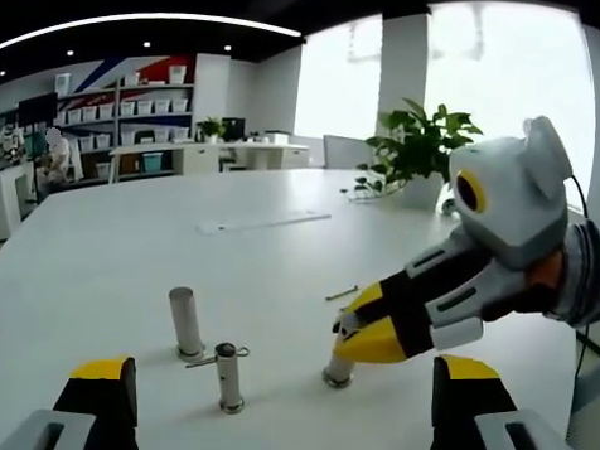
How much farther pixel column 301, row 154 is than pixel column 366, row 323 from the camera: 10.9 feet.
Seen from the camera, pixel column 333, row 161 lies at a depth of 5.6 feet.
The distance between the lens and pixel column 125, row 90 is 12.6 feet.
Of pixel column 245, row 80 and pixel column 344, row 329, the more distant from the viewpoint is pixel column 245, row 80.
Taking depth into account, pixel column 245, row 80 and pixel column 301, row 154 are 11.2 feet apart.
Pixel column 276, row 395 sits 0.6 feet from the camera.
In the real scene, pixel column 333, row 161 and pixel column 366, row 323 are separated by 5.3 feet, point to point.
